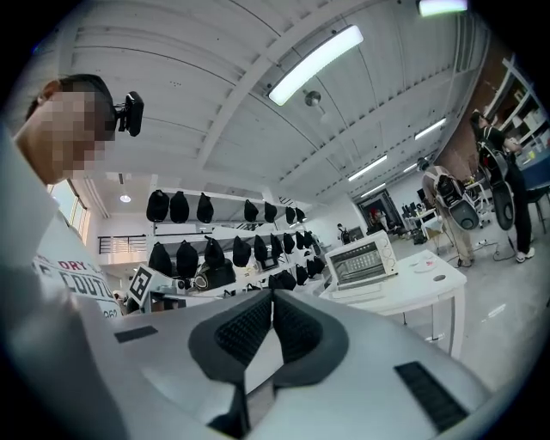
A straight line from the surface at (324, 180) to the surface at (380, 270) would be 12 feet long.
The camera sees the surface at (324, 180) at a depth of 12 feet.
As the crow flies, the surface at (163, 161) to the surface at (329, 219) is 17 feet.
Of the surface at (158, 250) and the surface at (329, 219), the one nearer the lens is the surface at (158, 250).
